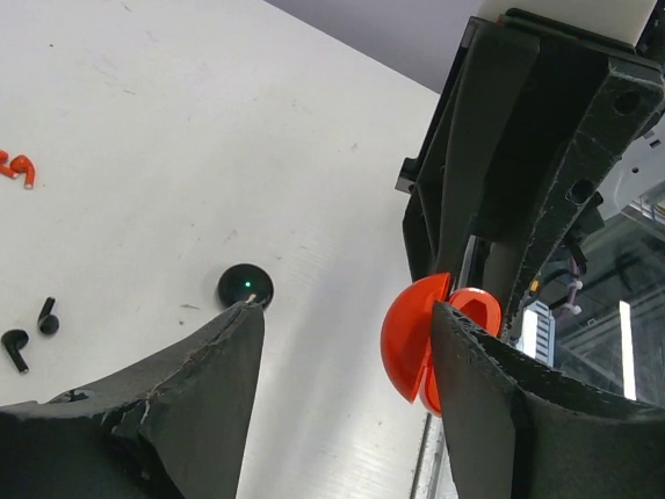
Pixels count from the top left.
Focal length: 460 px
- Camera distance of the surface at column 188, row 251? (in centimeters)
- 42.3 centimeters.
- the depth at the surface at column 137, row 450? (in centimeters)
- 6.4 centimeters.
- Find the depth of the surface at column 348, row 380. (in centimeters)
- 40.5 centimeters.
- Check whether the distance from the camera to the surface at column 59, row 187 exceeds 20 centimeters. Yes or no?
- Yes.
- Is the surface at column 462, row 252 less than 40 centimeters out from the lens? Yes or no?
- Yes.
